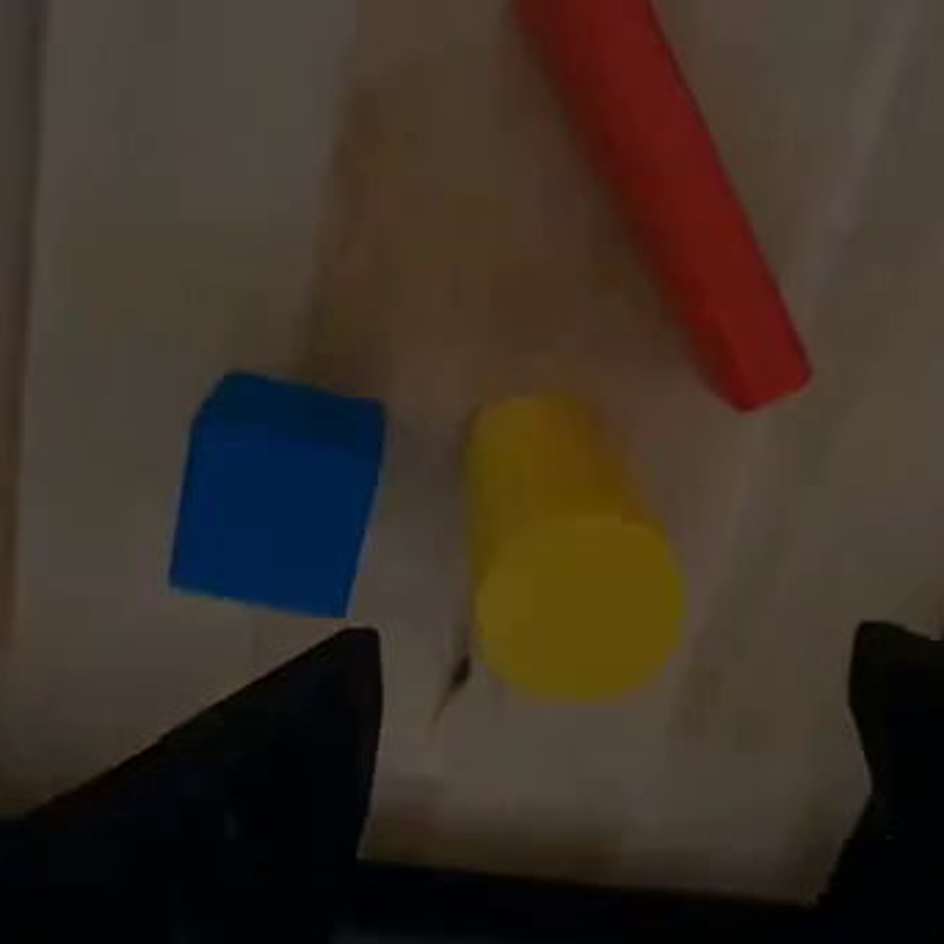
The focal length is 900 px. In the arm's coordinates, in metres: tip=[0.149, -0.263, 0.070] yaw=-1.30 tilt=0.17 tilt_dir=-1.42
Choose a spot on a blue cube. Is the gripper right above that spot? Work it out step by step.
Blue cube: pixel (285, 440)
Going straight down, the gripper lands at: (603, 623)
Gap right in the picture ≈ -0.043 m
Gap up in the picture ≈ 0.018 m
Picture right, in the arm's axes = (cos(yaw), sin(yaw)) = (cos(-1.30), sin(-1.30)) = (0.267, -0.964)
Picture up, in the arm's axes = (-sin(yaw), cos(yaw)) = (0.964, 0.267)
Move = gap right * picture right + gap up * picture up = -0.043 * (0.267, -0.964) + 0.018 * (0.964, 0.267) = (0.006, 0.046) m
New position = tip + move = (0.149, -0.263) + (0.006, 0.046) = (0.155, -0.217) m
Distance to move = sqrt(0.006^2 + 0.046^2) = 0.046 m
Lined up (within 0.02 m)? 0.046 >= 0.02, so no
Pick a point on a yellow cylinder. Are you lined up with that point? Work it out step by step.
Yellow cylinder: pixel (578, 603)
Going straight down, the gripper lands at: (603, 623)
Gap right in the picture ≈ -0.004 m
Gap up in the picture ≈ 0.003 m
Picture right, in the arm's axes = (cos(yaw), sin(yaw)) = (cos(-1.30), sin(-1.30)) = (0.267, -0.964)
Picture up, in the arm's axes = (-sin(yaw), cos(yaw)) = (0.964, 0.267)
Move = gap right * picture right + gap up * picture up = -0.004 * (0.267, -0.964) + 0.003 * (0.964, 0.267) = (0.002, 0.005) m
New position = tip + move = (0.149, -0.263) + (0.002, 0.005) = (0.151, -0.258) m
Distance to move = sqrt(0.002^2 + 0.005^2) = 0.005 m
Lined up (within 0.02 m)? 0.005 < 0.02, so yes
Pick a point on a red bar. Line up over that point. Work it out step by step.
Red bar: pixel (663, 136)
Going straight down, the gripper lands at: (603, 623)
Gap right in the picture ≈ 0.015 m
Gap up in the picture ≈ 0.061 m
Picture right, in the arm's axes = (cos(yaw), sin(yaw)) = (cos(-1.30), sin(-1.30)) = (0.267, -0.964)
Picture up, in the arm's axes = (-sin(yaw), cos(yaw)) = (0.964, 0.267)
Move = gap right * picture right + gap up * picture up = 0.015 * (0.267, -0.964) + 0.061 * (0.964, 0.267) = (0.063, 0.002) m
New position = tip + move = (0.149, -0.263) + (0.063, 0.002) = (0.212, -0.261) m
Distance to move = sqrt(0.063^2 + 0.002^2) = 0.063 m
Lined up already (within 0.02 m)? 0.063 >= 0.02, so no
